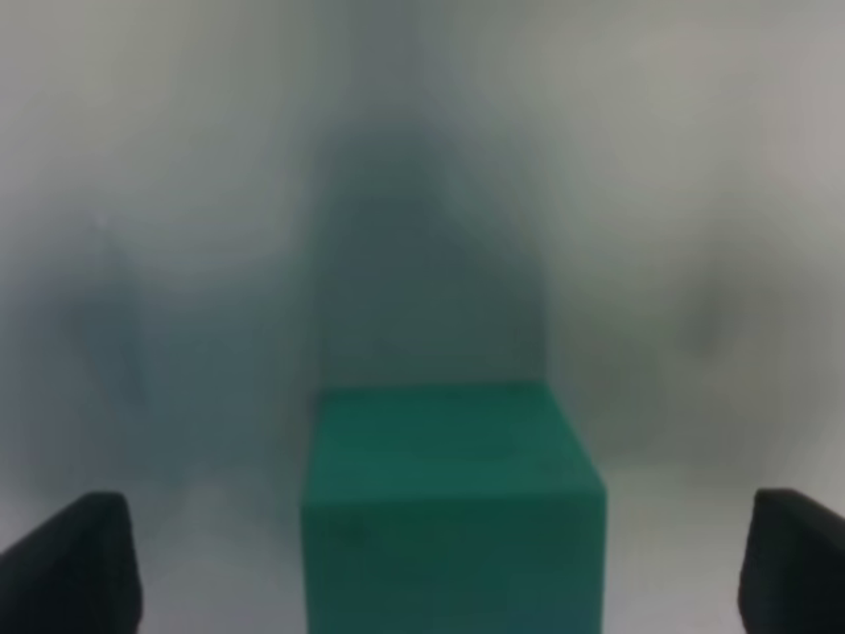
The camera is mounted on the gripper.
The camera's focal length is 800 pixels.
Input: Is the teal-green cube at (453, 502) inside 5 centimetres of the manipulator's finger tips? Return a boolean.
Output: True
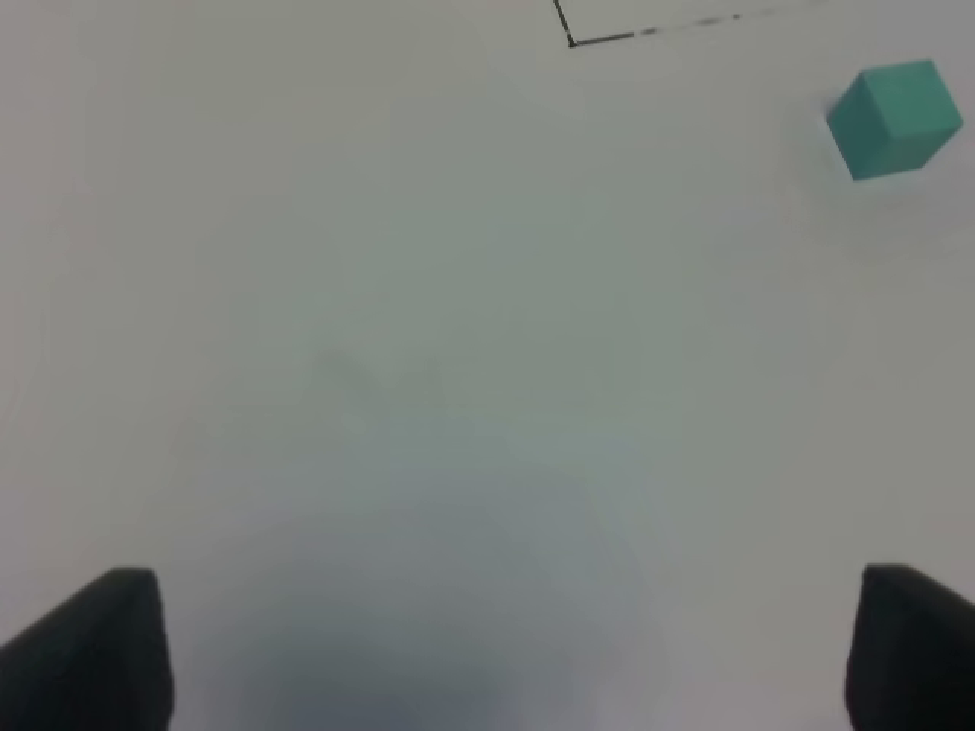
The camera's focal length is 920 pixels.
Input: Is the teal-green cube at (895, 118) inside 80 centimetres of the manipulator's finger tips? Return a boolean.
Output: True
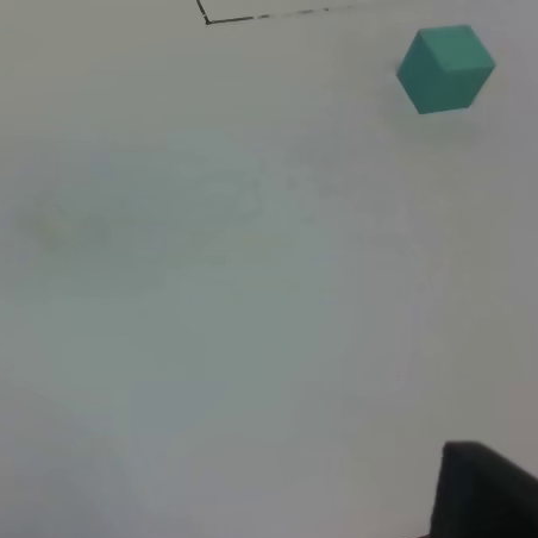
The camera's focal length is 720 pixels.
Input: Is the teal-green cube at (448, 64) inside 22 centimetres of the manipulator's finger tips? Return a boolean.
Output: False
